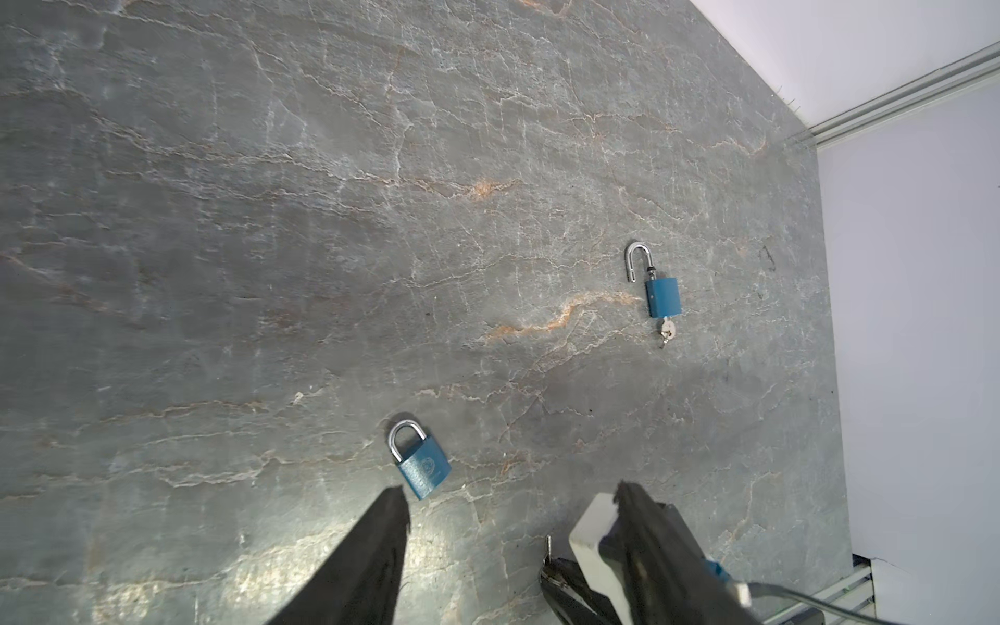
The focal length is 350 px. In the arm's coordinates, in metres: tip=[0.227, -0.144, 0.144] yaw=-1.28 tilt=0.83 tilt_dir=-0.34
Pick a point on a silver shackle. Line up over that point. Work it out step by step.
Silver shackle: at (408, 422)
Where the gripper would land: (378, 439)
Error right in the picture ≈ 0.016 m
Error up in the picture ≈ 0.008 m
Picture right, in the arm's axes = (cos(yaw), sin(yaw)) = (cos(-1.28), sin(-1.28)) = (0.287, -0.958)
Picture up, in the arm's axes = (-sin(yaw), cos(yaw)) = (0.958, 0.287)
Move = error right × picture right + error up × picture up = 0.016 × (0.287, -0.958) + 0.008 × (0.958, 0.287) = (0.012, -0.013) m
Target = tip + move = (0.227, -0.144) + (0.012, -0.013) = (0.239, -0.157) m
Distance to move = √(0.012² + (-0.013)²) = 0.018 m
Already lined up (within 0.02 m)? 0.018 < 0.02, so yes
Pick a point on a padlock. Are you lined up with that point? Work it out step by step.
Padlock: at (425, 467)
Where the gripper would land: (378, 439)
Error right in the picture ≈ 0.025 m
Error up in the picture ≈ -0.016 m
Picture right, in the arm's axes = (cos(yaw), sin(yaw)) = (cos(-1.28), sin(-1.28)) = (0.287, -0.958)
Picture up, in the arm's axes = (-sin(yaw), cos(yaw)) = (0.958, 0.287)
Move = error right × picture right + error up × picture up = 0.025 × (0.287, -0.958) + (-0.016) × (0.958, 0.287) = (-0.008, -0.029) m
Target = tip + move = (0.227, -0.144) + (-0.008, -0.029) = (0.219, -0.173) m
Distance to move = √((-0.008)² + (-0.029)²) = 0.030 m
Lined up (within 0.02 m)? 0.030 ≥ 0.02, so no
